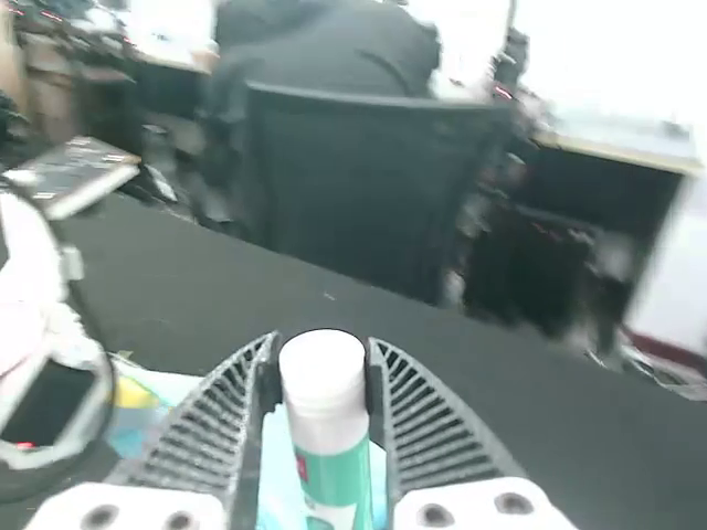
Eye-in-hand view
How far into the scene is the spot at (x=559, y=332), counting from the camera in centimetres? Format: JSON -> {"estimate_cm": 166.0}
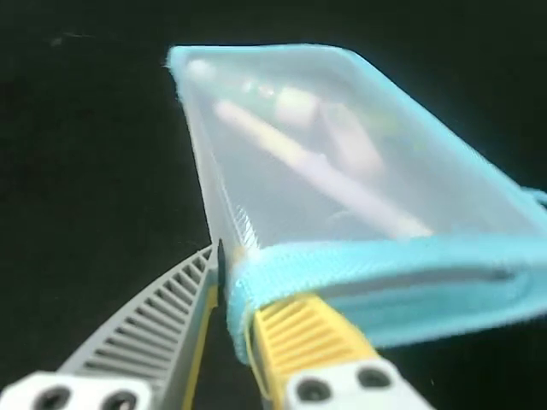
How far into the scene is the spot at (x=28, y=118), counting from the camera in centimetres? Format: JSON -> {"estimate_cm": 26.5}
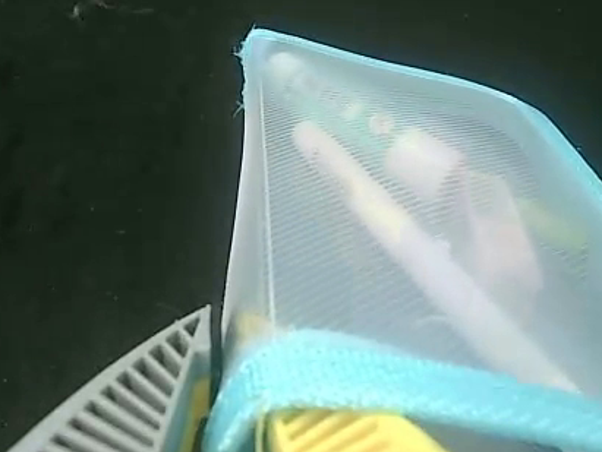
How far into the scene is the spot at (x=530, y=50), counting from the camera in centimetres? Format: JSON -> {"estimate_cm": 31.9}
